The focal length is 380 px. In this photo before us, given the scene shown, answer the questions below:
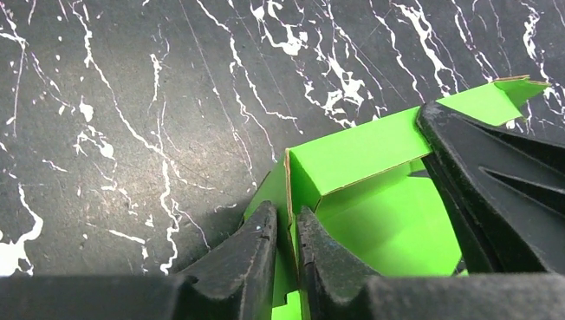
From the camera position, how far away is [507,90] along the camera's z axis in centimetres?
19.7

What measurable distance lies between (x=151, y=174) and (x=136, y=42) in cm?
7.5

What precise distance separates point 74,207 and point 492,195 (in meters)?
0.183

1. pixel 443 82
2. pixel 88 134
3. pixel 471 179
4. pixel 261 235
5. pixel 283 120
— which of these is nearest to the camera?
pixel 261 235

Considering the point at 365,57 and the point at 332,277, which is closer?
the point at 332,277

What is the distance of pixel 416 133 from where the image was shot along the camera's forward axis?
0.528 feet

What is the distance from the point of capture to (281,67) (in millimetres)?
246

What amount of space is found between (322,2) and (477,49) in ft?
0.546

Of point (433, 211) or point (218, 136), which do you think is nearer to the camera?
point (218, 136)

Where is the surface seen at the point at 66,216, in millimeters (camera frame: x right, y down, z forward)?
(-101, 26, 177)

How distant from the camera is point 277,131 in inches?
9.22

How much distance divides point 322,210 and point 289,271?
0.326ft

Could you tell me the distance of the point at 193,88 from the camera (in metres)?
0.218

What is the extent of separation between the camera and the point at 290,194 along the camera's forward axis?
0.138m

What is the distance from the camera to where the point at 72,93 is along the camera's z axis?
0.190 meters

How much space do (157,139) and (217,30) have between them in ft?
0.260

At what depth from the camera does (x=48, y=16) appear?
19.4 cm

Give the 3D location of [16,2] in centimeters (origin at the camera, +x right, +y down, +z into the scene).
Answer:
(-13.2, -7.8, 18.9)

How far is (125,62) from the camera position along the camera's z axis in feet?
0.671

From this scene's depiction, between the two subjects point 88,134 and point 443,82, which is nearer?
point 88,134

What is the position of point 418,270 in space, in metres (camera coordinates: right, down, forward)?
(0.089, 0.072, 0.241)

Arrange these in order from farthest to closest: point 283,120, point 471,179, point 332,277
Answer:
point 283,120
point 471,179
point 332,277
